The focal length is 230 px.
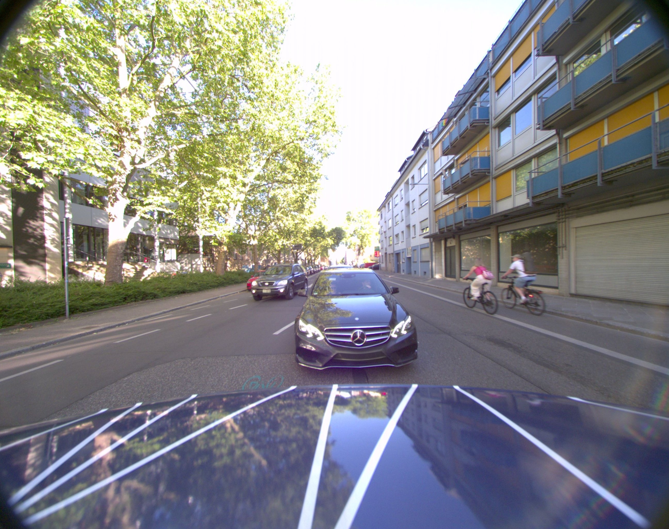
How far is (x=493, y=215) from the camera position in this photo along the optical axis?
1290 cm

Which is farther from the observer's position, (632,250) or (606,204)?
(606,204)

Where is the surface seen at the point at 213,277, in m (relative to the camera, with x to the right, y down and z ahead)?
(-9.60, 0.79, 18.37)

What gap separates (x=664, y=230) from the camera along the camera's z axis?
629cm

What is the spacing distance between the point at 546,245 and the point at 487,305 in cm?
1451

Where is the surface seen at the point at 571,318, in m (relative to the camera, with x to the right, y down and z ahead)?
(6.58, 1.44, 6.56)

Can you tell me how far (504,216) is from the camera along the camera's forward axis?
10.7 m

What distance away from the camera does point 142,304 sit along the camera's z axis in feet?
34.6

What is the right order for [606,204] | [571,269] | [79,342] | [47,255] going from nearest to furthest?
[79,342] → [606,204] → [571,269] → [47,255]

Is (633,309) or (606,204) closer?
(633,309)

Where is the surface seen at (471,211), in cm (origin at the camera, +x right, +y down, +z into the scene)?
(752, -308, 1302)

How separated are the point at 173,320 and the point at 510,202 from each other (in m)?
15.9

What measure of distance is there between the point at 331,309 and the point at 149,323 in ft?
24.8

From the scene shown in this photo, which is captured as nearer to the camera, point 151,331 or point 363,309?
point 363,309

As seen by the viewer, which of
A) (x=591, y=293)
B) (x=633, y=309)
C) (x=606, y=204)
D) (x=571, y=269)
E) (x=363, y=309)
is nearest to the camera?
(x=363, y=309)

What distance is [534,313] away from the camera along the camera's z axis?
666cm

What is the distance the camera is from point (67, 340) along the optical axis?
606cm

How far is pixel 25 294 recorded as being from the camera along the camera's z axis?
7.55 meters

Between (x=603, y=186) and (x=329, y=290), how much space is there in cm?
803

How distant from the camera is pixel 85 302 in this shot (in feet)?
27.6

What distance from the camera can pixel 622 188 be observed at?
661 centimetres

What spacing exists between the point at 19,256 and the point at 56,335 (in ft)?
36.7

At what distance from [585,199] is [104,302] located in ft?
57.6
